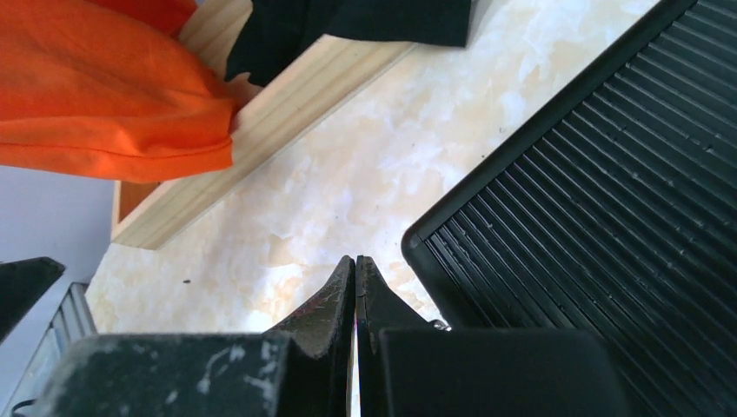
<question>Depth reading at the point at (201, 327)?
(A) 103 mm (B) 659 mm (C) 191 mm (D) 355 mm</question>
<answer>D</answer>
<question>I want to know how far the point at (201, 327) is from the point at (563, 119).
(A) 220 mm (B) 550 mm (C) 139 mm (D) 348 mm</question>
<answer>D</answer>
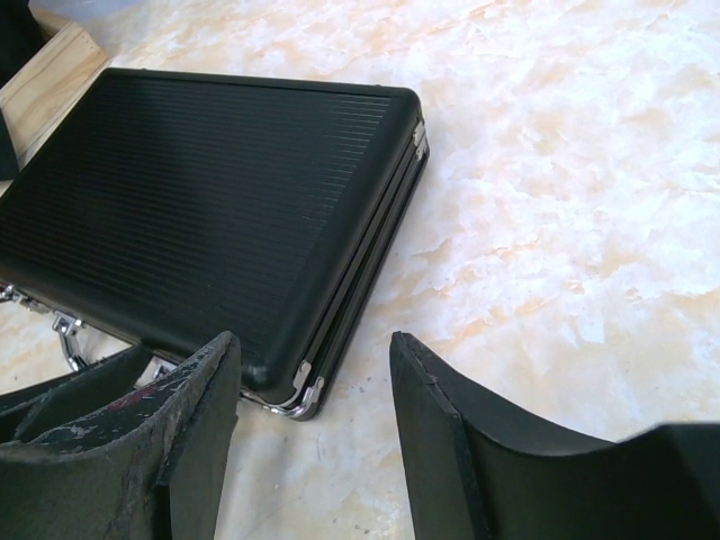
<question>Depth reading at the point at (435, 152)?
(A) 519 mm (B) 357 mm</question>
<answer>B</answer>
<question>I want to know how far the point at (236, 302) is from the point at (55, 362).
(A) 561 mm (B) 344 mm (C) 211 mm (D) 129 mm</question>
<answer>C</answer>
